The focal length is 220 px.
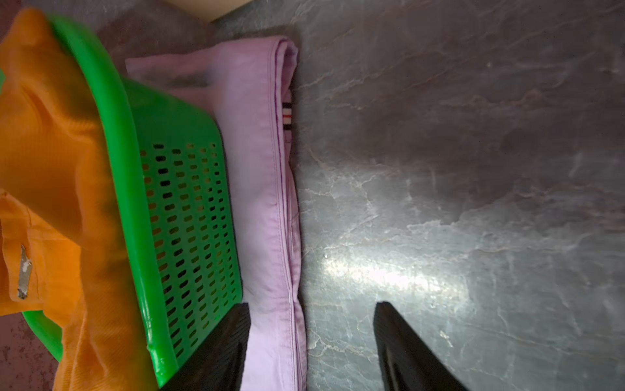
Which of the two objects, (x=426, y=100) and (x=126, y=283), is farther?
(x=426, y=100)

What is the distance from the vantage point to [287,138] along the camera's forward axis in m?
0.175

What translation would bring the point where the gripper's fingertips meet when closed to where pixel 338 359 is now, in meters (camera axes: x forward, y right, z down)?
(0.105, 0.026, 0.091)

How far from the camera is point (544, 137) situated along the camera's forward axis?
0.114 metres

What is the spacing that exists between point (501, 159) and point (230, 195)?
7.58 inches

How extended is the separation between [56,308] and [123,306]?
247 mm

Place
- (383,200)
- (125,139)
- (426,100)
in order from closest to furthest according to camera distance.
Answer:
(125,139), (426,100), (383,200)

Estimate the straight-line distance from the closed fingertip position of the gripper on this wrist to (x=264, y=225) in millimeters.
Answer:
96

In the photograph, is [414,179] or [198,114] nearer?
[414,179]

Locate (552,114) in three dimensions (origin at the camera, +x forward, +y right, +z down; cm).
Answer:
(11.1, 12.4, -3.8)

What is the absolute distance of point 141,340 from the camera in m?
0.122

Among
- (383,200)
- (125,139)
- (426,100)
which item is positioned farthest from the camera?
(383,200)

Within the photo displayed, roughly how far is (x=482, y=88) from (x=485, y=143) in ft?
0.094

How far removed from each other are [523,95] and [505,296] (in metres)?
0.108

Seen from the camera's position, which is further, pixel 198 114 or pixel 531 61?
pixel 198 114

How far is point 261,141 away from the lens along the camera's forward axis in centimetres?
16.4

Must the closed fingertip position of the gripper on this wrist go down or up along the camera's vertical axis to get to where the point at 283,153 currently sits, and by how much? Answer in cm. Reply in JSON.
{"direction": "up", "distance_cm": 7.8}

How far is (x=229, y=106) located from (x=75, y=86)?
91 millimetres

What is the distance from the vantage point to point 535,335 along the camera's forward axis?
0.129m

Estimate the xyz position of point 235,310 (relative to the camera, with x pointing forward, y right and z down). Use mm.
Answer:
(86, -29, 43)

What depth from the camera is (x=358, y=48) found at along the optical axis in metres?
0.150

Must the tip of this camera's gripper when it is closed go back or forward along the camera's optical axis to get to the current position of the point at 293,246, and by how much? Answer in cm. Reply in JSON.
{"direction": "forward", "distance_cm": 9.0}

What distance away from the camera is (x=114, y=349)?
0.114m

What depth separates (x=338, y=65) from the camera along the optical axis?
0.159 metres

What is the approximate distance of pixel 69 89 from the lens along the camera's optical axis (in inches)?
3.94

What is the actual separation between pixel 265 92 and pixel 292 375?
233mm

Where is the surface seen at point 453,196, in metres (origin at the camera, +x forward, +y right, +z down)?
(0.137, 0.091, 0.002)
